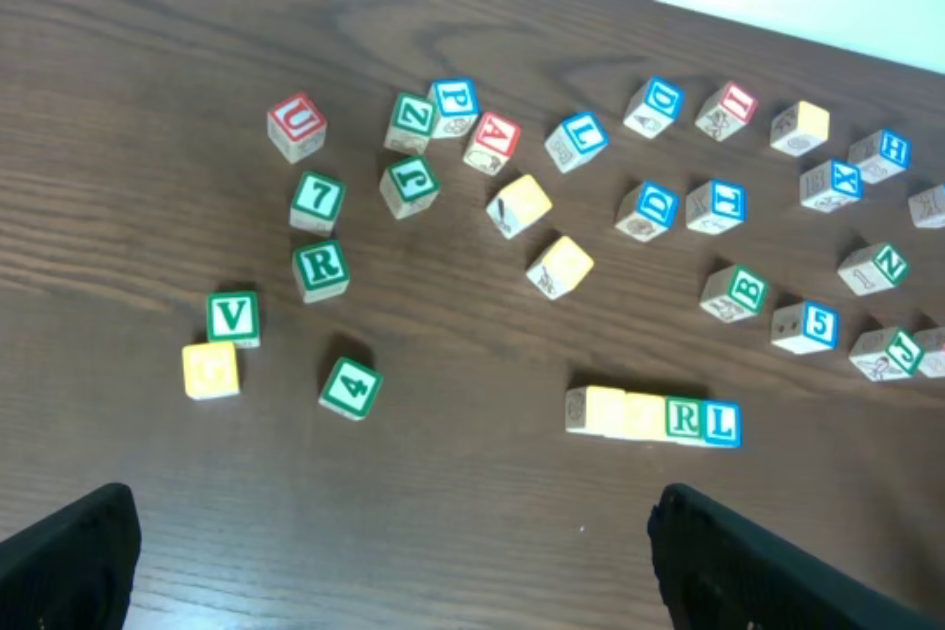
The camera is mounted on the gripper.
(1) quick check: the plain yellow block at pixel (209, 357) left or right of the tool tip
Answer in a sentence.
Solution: The answer is left.
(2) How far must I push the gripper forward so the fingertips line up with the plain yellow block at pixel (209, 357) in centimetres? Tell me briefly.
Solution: 22.6 centimetres or so.
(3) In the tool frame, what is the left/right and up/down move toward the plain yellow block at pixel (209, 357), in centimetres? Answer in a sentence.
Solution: Go 10.9 centimetres to the left and 10.1 centimetres down.
